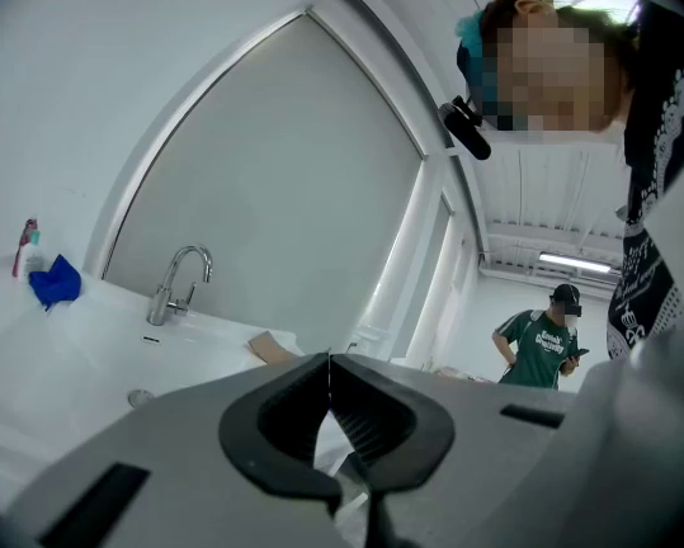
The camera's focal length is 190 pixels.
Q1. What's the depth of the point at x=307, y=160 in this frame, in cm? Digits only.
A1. 87.0

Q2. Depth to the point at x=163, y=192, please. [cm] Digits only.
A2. 48.8

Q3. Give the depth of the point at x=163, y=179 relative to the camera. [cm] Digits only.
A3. 47.5

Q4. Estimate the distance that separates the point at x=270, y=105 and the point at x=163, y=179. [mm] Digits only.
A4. 579

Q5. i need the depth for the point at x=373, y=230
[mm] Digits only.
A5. 1344

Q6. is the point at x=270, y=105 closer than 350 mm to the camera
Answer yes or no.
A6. no

